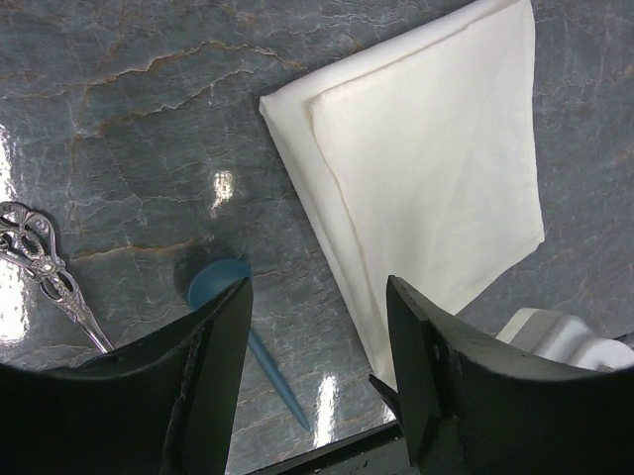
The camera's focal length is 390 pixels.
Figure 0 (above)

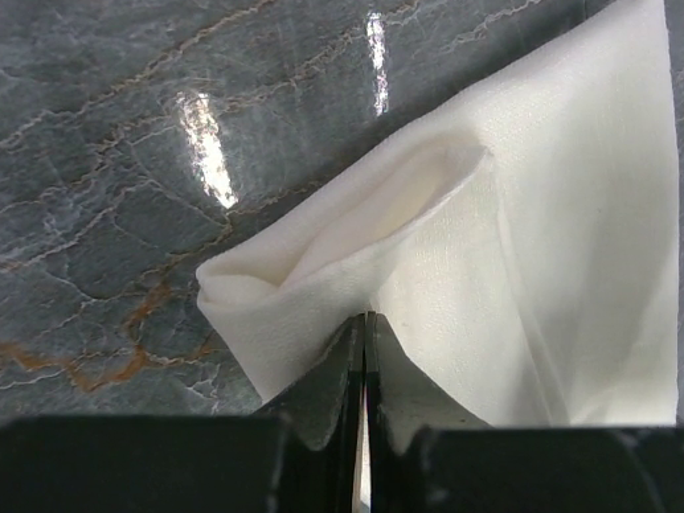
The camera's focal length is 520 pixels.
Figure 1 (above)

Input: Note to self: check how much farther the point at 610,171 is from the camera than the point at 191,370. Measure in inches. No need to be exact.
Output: Approximately 2 in.
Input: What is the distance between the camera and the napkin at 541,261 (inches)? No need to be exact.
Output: Close to 7 in.
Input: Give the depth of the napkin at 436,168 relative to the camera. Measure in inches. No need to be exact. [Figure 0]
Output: 12 in or so.
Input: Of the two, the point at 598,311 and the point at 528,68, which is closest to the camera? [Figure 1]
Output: The point at 528,68 is in front.
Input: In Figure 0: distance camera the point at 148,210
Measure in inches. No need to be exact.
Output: About 8 in.
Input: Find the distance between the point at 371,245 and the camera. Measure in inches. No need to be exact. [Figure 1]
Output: Maybe 5 in.
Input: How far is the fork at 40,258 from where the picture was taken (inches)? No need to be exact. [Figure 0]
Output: The camera is 7 in from the fork at 40,258.
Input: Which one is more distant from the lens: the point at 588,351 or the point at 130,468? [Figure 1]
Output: The point at 588,351 is the farther one.
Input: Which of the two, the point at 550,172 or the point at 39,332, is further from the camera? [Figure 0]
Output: The point at 550,172 sits farther back.
